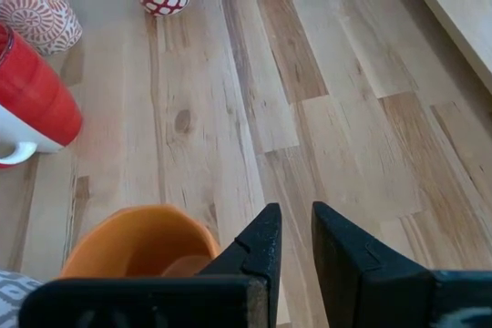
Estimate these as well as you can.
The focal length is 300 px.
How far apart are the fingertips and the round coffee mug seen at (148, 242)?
My estimate: 5.2 in.

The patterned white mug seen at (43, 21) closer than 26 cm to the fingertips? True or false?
False.

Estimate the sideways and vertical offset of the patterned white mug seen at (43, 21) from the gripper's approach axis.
It's 10.6 in to the left and 3.6 in up.

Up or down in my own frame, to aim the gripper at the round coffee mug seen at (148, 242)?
To aim directly at the round coffee mug seen at (148, 242), the end effector must shift, in its own frame, down.

